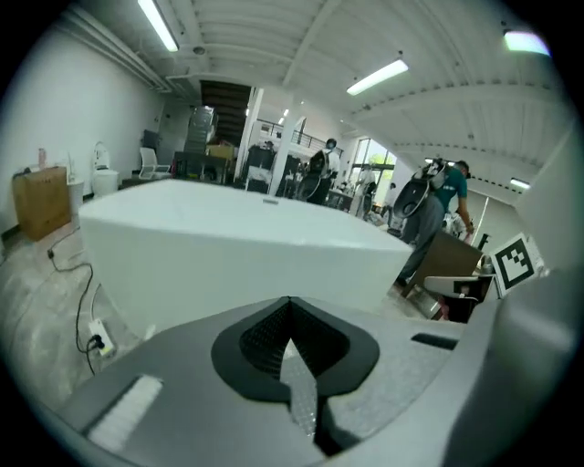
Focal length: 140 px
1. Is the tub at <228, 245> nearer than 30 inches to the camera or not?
yes
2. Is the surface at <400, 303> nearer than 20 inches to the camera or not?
no
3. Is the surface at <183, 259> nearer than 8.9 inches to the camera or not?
no
